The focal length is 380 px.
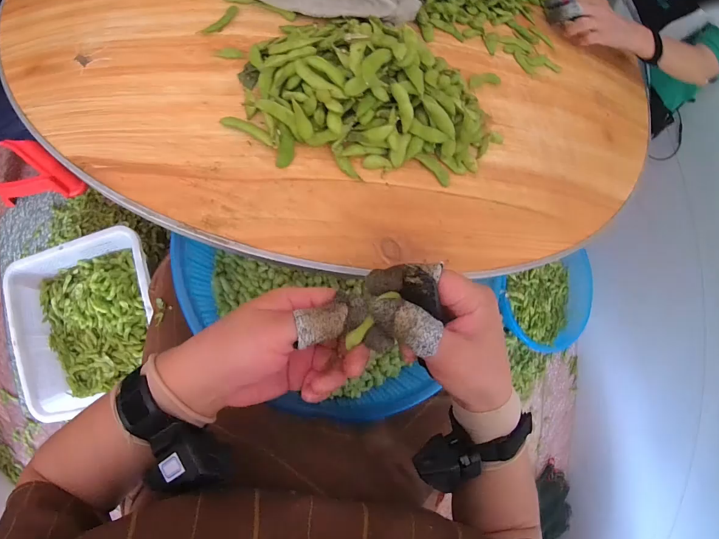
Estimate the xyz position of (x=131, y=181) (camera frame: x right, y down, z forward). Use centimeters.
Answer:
(-18.6, -7.3, 26.2)

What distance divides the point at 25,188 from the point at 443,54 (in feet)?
3.815

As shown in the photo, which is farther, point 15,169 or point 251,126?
point 15,169

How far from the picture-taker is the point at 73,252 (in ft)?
2.061

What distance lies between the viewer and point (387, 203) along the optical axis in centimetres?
31.2

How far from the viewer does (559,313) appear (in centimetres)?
117.7

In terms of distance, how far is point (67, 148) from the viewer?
0.817 ft

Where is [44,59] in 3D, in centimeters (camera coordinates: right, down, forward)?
(-33.1, -23.4, 24.9)

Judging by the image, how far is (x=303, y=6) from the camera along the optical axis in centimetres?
30.6

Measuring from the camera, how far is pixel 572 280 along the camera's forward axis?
1180 mm

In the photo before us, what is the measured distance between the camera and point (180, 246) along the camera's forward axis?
1.286ft

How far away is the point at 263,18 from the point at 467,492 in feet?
1.674

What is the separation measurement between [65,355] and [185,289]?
1.953ft

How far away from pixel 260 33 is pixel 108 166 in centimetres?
19.9

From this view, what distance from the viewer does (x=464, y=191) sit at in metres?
0.333

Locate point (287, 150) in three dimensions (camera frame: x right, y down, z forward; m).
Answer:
(-0.057, -0.098, 0.293)

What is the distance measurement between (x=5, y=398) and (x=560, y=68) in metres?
1.599

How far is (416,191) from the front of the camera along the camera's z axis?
321mm

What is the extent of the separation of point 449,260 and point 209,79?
0.889 ft
